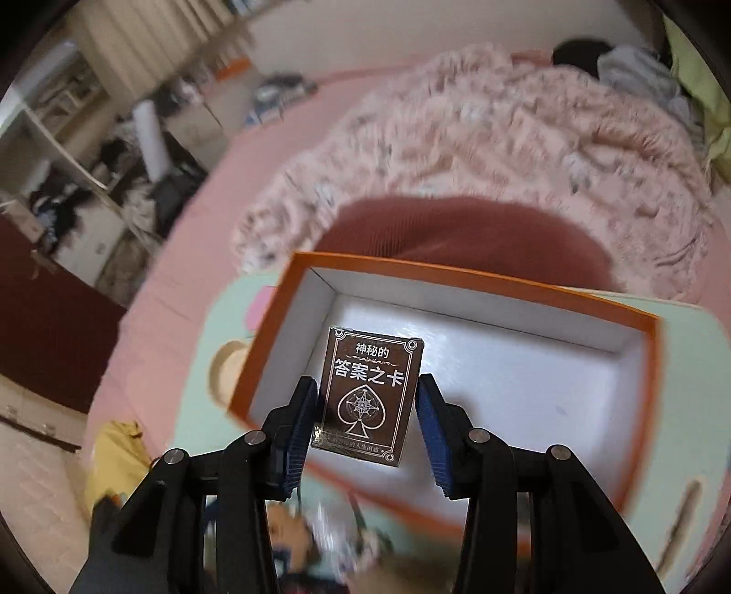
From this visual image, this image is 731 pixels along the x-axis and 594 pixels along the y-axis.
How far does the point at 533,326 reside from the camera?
160 millimetres

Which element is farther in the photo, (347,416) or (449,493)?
(347,416)

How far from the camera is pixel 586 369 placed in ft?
0.486

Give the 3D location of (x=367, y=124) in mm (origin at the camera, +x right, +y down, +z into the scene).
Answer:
(4, -427, 550)

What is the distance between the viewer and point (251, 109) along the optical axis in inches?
42.68

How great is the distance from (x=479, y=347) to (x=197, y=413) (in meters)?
0.304

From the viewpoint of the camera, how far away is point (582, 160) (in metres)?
0.306

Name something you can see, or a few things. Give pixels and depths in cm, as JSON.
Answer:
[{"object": "dark card deck box", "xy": [370, 392], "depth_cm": 11.5}, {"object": "orange box", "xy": [457, 271], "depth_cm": 14.7}]

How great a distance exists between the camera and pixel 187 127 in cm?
100.6

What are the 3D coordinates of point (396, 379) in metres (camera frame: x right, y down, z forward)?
(0.013, 0.029, 0.114)

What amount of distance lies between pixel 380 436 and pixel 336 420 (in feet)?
0.066

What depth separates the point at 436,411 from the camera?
0.305 feet

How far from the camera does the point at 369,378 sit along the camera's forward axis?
0.384 feet

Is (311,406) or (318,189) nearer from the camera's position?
(311,406)

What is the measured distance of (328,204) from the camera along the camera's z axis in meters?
0.572

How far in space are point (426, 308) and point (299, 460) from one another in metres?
0.149

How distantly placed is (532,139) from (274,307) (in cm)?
47.4

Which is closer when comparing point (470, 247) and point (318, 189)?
point (470, 247)
